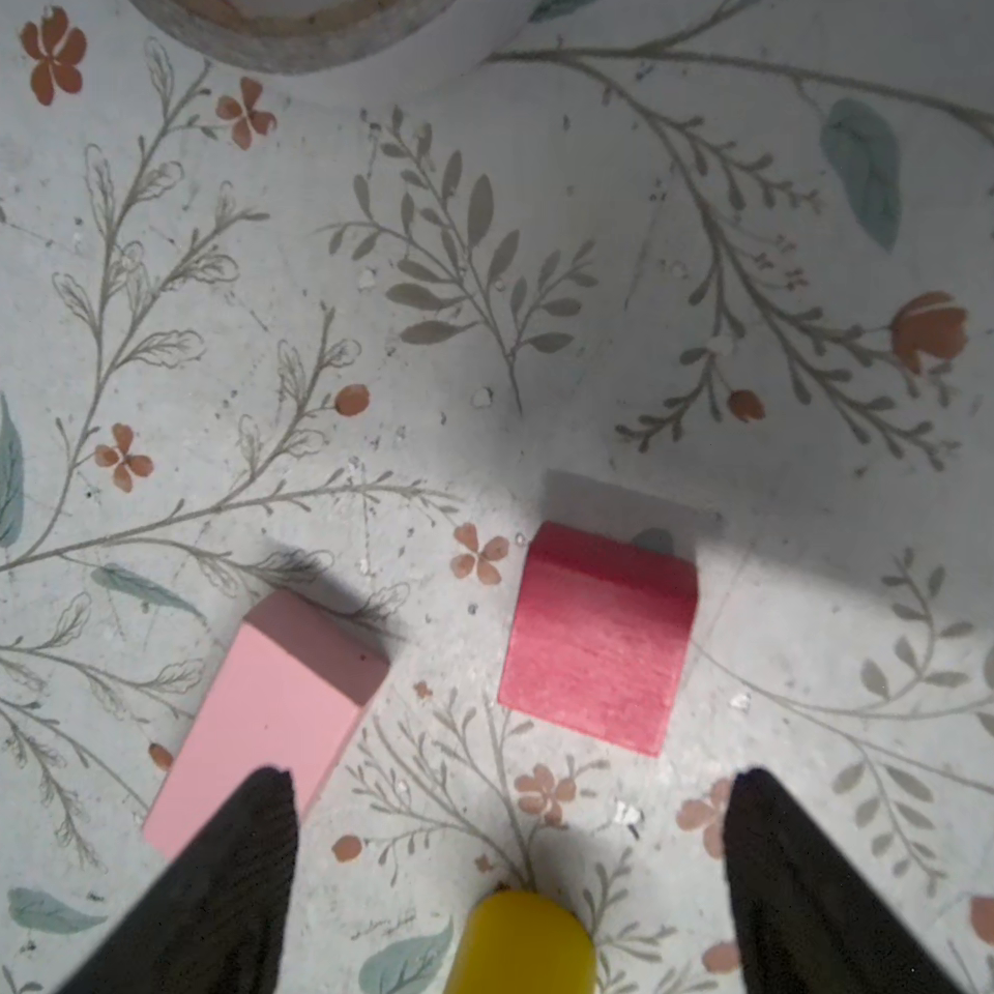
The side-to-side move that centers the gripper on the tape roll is 2 cm left.
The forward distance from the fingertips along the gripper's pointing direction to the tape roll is 5 cm.
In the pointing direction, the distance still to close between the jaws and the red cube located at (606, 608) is 3 cm.
